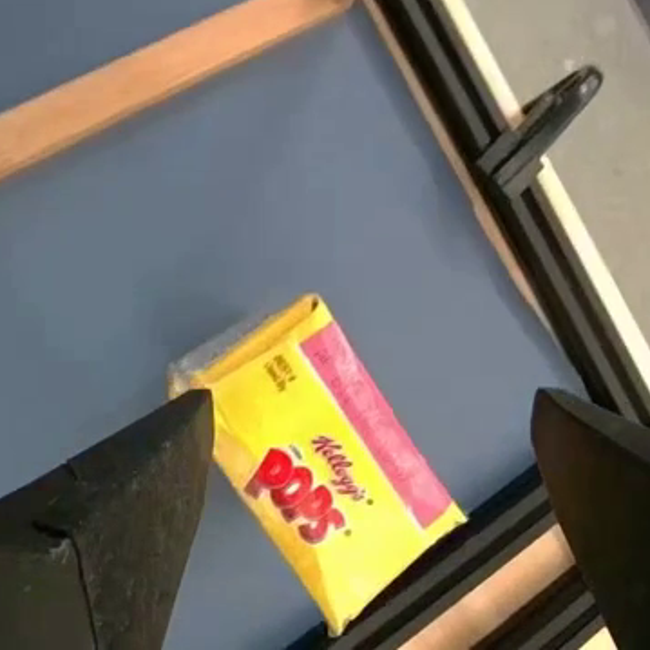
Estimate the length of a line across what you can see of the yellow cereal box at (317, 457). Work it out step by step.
True size ≈ 4.1 cm
Opposite edges: (247, 504), (392, 409)
Size in the image = √((392 − 247)² + (504 − 409)²) = 173 px
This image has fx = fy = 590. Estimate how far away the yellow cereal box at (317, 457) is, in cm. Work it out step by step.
Depth = focal length × true size ÷ size in the image = 590 × 4.1 ÷ 173 = 14.0 cm
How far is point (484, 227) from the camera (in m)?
0.285
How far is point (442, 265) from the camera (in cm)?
28.0
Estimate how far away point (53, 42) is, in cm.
24.6
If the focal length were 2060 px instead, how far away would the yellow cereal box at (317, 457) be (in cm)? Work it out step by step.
Depth = focal length × true size ÷ size in the image = 2060 × 4.1 ÷ 173 = 48.8 cm
